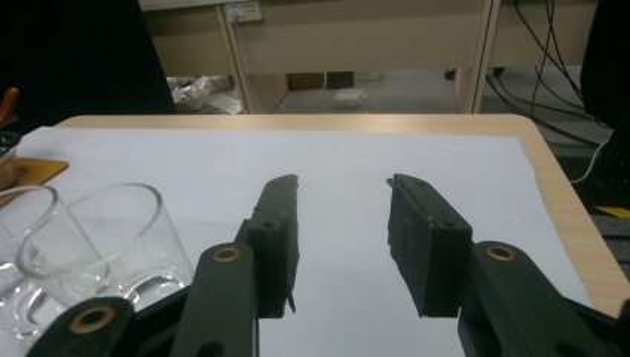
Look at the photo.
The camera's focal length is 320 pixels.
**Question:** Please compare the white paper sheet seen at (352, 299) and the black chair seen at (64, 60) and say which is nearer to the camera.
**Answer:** The white paper sheet.

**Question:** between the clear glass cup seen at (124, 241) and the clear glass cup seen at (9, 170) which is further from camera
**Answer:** The clear glass cup seen at (9, 170).

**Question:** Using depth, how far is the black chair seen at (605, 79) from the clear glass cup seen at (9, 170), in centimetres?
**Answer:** Around 158.9 cm.

